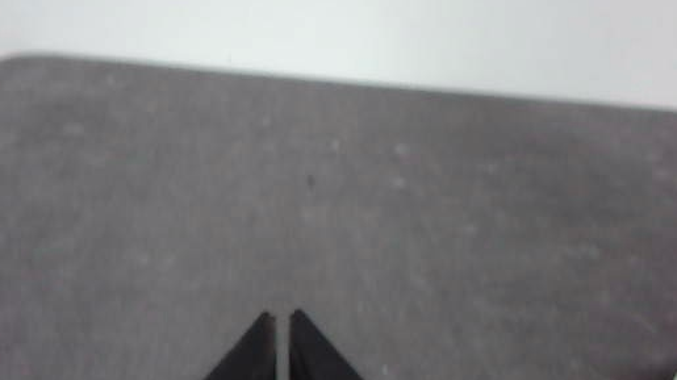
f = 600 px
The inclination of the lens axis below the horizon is 28 degrees.
